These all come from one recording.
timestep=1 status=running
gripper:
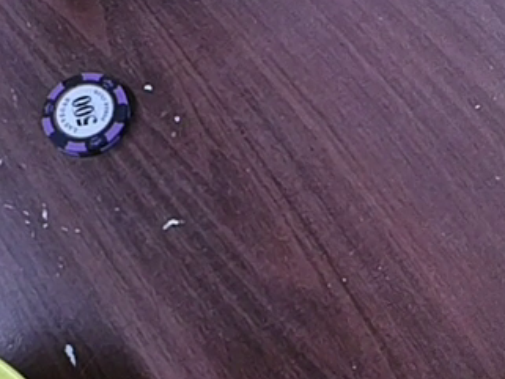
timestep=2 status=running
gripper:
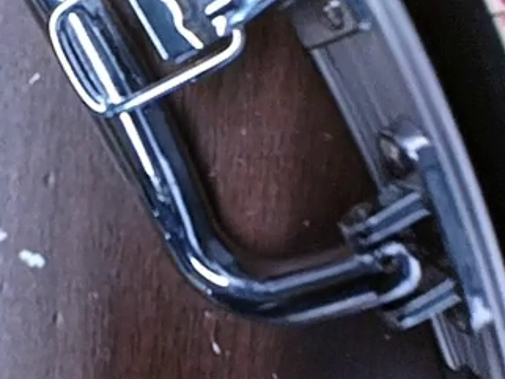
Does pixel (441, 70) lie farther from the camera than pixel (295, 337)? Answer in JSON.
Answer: {"estimate": false}
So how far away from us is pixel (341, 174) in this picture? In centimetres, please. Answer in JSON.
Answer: {"estimate_cm": 10.0}
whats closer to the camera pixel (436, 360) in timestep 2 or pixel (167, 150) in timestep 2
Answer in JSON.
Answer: {"estimate": "pixel (167, 150) in timestep 2"}
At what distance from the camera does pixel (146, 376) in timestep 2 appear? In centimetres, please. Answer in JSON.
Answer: {"estimate_cm": 9.6}
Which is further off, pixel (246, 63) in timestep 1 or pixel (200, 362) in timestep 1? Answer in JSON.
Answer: {"estimate": "pixel (246, 63) in timestep 1"}
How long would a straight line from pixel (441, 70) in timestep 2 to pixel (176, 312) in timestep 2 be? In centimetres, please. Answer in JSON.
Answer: {"estimate_cm": 6.2}
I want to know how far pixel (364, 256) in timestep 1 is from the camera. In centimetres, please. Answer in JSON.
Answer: {"estimate_cm": 22.3}
